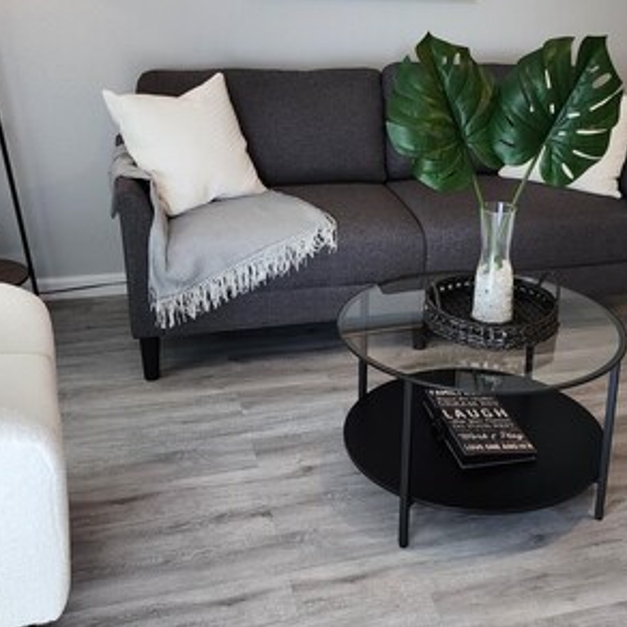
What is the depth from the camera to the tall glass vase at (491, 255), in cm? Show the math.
Edge pixels: (496, 201), (491, 325)
Physical span across the view ≈ 30.0 cm
Span in pixels = √((496 - 491)² + (325 - 201)²) = 124 px
Focal length ≈ 930 px
Depth = focal length × physical span / span in pixels = 930 × 30.0 / 124 = 225.0 cm
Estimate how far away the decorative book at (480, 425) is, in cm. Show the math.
Edge pixels: (426, 391), (536, 456)
Physical span across the view ≈ 33.1 cm
Span in pixels = √((536 - 426)² + (456 - 391)²) = 128 px
Depth = focal length × physical span / span in pixels = 930 × 33.1 / 128 = 240.5 cm
